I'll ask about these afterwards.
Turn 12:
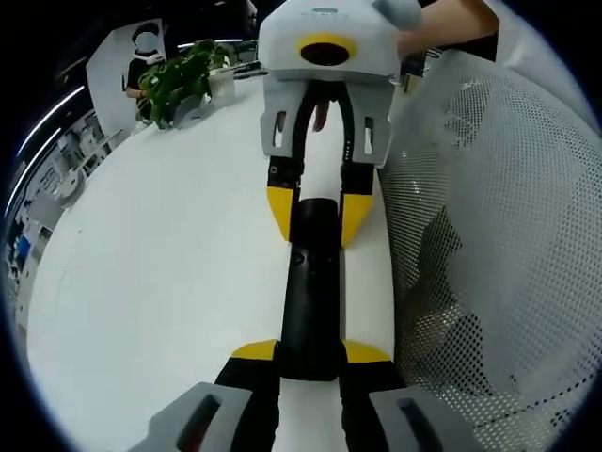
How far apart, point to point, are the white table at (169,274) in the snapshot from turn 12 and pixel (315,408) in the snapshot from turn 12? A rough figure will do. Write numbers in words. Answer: seventeen centimetres
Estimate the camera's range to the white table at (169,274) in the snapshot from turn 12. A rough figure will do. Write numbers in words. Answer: sixteen centimetres
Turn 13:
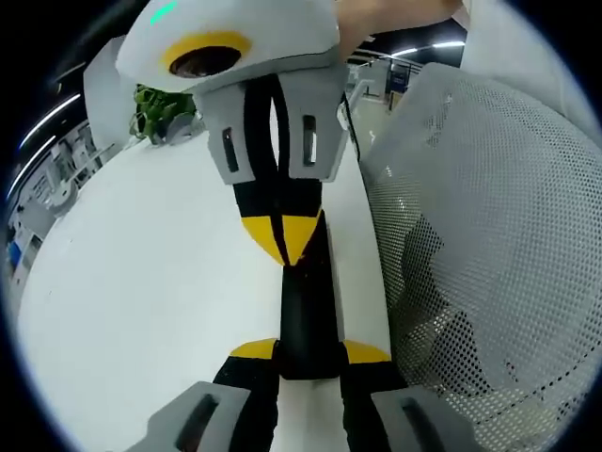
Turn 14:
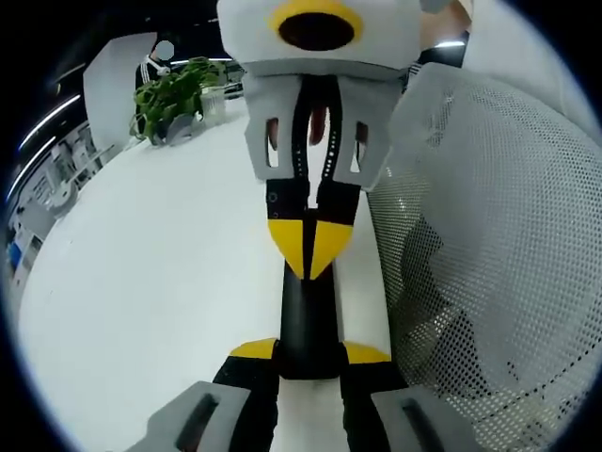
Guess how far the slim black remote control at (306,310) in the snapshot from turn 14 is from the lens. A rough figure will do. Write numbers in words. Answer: thirteen centimetres
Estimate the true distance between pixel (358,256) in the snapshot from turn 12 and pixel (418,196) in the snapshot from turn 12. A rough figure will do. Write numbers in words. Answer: nine centimetres
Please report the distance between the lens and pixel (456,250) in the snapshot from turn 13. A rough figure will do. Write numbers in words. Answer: thirteen centimetres
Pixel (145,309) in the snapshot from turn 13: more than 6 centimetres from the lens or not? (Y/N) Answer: Y
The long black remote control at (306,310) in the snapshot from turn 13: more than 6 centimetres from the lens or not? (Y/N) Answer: Y
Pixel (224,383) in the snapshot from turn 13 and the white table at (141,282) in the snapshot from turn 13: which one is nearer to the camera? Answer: pixel (224,383) in the snapshot from turn 13
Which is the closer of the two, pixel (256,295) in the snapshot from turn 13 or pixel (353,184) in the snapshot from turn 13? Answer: pixel (256,295) in the snapshot from turn 13
